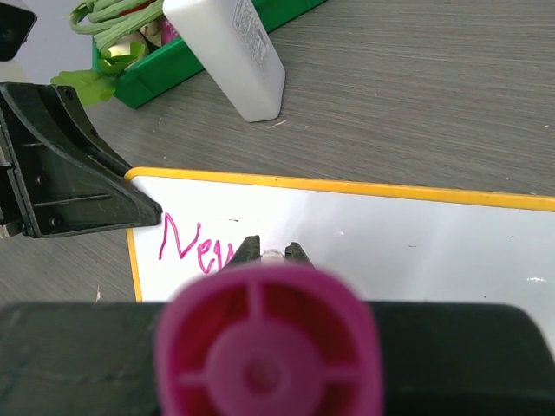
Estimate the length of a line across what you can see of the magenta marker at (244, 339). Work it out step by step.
Real size ≈ 2.7 cm
Opposite edges: (155, 339), (378, 339)
Size in pixels = 378 − 155 = 223 px
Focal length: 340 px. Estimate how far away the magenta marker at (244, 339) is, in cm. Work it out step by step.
Depth = focal length × real size / size in pixels = 340 × 2.7 / 223 = 4.1 cm
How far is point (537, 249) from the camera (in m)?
0.139
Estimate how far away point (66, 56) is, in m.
0.602
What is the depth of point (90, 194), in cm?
22.7
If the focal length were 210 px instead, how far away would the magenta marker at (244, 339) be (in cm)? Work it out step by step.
Depth = focal length × real size / size in pixels = 210 × 2.7 / 223 = 2.5 cm
